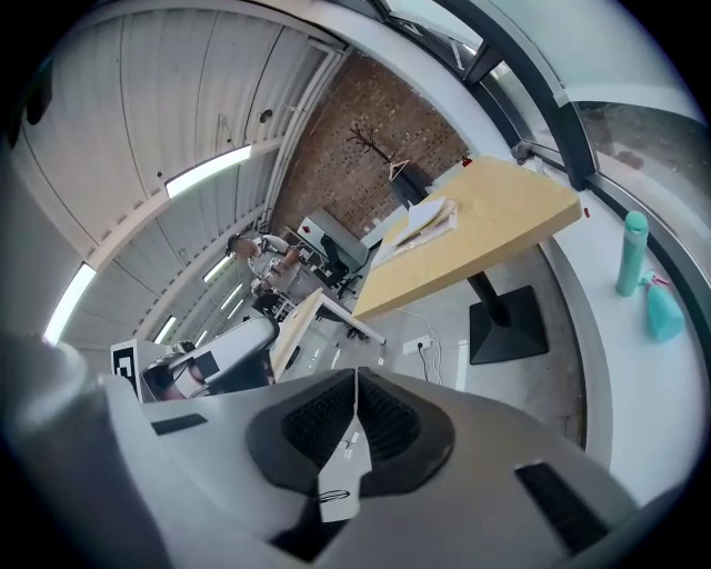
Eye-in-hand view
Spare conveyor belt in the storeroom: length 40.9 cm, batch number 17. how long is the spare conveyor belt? The spare conveyor belt is 40.9 cm long.
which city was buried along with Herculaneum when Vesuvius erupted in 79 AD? Pompeii
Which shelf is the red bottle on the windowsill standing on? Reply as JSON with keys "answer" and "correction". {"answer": "no shelf, it's on the windowsill itself", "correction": "the bottle is teal green, not red"}
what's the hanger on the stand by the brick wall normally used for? Hanging up clothes
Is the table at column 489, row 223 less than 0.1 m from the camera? No
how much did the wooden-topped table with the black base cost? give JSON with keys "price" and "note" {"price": null, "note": "can't tell the price from a photo"}
